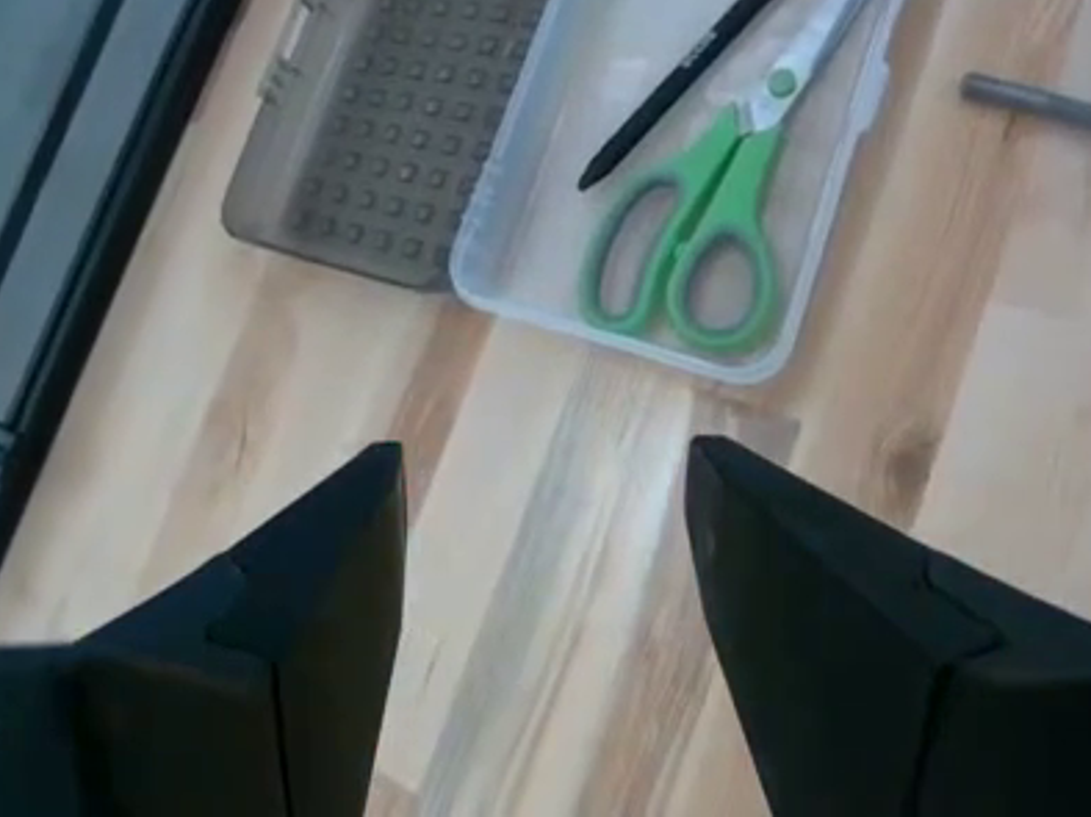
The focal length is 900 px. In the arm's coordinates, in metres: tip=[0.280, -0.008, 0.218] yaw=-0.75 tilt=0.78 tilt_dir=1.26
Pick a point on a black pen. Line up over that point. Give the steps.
Black pen: pixel (707, 56)
Going straight down, the gripper lands at: (769, 588)
Gap right in the image ~ 0.001 m
Gap up in the image ~ 0.203 m
Image right, in the arm's axes = (cos(yaw), sin(yaw)) = (cos(-0.75), sin(-0.75)) = (0.732, -0.682)
Image up, in the arm's axes = (-sin(yaw), cos(yaw)) = (0.682, 0.732)
Move = gap right * image right + gap up * image up = 0.001 * (0.732, -0.682) + 0.203 * (0.682, 0.732) = (0.139, 0.148) m
Target = tip + move = (0.280, -0.008) + (0.139, 0.148) = (0.419, 0.140) m
Length of the move = sqrt(0.139**2 + 0.148**2) = 0.203 m
Lined up to begin with (within 0.02 m)? 0.203 >= 0.02, so no
